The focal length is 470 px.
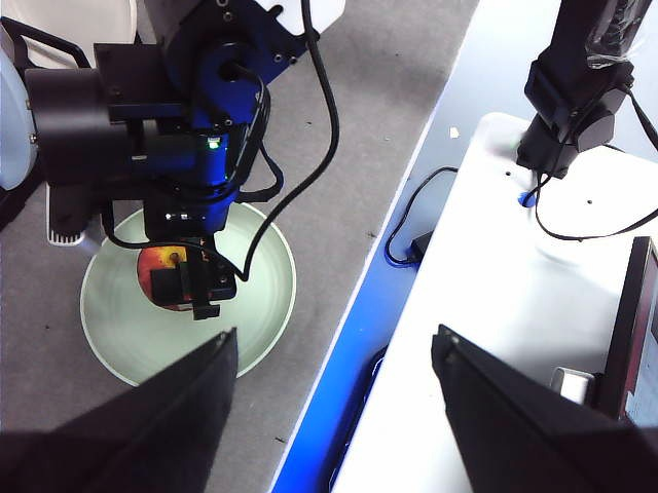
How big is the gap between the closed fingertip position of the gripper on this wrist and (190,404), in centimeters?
4.6

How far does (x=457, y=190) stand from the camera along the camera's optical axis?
51.3 centimetres

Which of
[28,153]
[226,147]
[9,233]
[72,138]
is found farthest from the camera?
[9,233]

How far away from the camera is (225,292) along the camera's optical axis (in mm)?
366

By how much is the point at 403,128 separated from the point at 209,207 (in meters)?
0.31

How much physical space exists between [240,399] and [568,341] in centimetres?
31.8

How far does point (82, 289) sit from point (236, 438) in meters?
0.20

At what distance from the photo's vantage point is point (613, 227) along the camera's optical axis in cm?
50.0

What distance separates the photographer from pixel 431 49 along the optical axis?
1.964 ft

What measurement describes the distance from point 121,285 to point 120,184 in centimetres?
19.9

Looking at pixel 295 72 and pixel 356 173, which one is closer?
pixel 356 173

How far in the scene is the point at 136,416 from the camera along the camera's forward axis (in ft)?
0.27

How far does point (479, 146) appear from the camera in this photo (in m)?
0.54

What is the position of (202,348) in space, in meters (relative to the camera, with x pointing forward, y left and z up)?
(0.114, 0.033, -0.025)

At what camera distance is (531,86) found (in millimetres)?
433

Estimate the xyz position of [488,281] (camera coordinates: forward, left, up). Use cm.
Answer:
(47.6, -15.5, -3.5)

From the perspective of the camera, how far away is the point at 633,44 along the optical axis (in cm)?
34.8

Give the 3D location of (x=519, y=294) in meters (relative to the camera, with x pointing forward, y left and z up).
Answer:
(0.472, -0.185, -0.048)

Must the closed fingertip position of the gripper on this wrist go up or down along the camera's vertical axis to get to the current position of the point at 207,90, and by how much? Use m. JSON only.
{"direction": "up", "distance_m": 0.112}

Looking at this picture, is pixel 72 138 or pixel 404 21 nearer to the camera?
pixel 72 138

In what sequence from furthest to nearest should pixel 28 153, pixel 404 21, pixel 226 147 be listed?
1. pixel 404 21
2. pixel 28 153
3. pixel 226 147

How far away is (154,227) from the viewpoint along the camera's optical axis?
32.3cm

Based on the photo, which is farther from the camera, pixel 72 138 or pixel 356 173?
pixel 356 173

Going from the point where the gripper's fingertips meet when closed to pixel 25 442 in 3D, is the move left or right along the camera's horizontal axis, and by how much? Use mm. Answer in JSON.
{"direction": "left", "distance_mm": 37}

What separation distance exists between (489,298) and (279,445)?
24.5cm

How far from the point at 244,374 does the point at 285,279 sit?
9.7 centimetres

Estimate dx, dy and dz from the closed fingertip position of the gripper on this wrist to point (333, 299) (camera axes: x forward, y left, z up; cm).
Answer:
(33.3, 0.3, -2.5)
